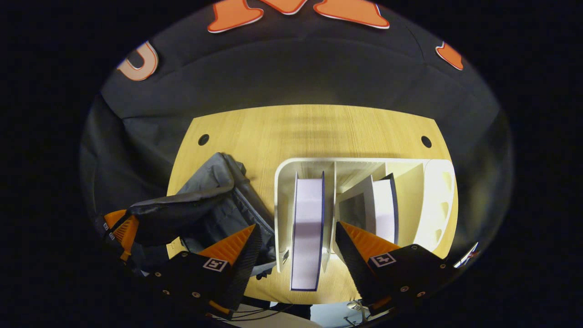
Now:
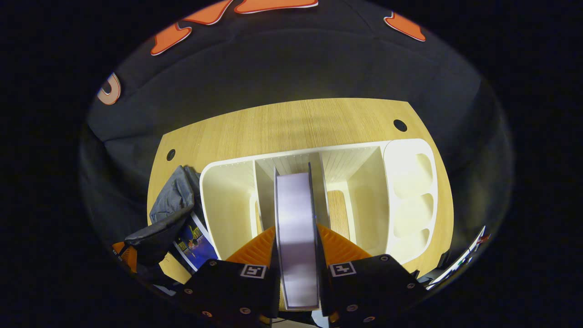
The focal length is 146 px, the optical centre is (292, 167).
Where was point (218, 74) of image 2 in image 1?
[275, 68]
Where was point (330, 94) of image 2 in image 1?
[371, 104]
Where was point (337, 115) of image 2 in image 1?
[376, 125]
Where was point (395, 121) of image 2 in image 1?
[422, 137]
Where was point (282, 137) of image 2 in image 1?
[327, 138]
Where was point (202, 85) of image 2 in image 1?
[254, 75]
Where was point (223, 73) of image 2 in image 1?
[280, 68]
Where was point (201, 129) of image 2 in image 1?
[240, 118]
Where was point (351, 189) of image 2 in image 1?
hidden
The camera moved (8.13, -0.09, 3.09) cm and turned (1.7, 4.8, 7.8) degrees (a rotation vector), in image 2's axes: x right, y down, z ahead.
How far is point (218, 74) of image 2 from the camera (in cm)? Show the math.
In image 1: (275, 68)
Lens distortion: too large to triangulate
Estimated depth: about 26.3 cm
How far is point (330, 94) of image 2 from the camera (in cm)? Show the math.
In image 1: (371, 104)
Lens distortion: too large to triangulate
Estimated depth: about 41.4 cm
